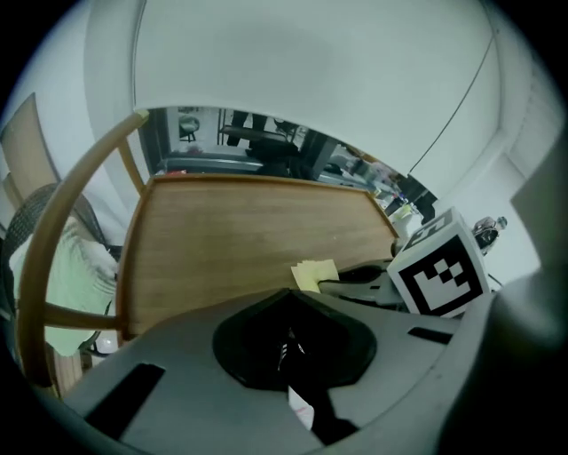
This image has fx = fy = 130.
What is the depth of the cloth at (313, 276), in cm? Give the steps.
Physical span ≈ 6.7 cm
Opposite edges: (294, 277), (337, 275)
Apparent span = √((337 - 294)² + (277 - 275)²) = 43 px
Distance = focal length · physical span / apparent span = 130 · 6.7 / 43 = 20.3 cm
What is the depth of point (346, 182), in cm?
101.9
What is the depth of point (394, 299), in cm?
9.2
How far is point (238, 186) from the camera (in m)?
0.27
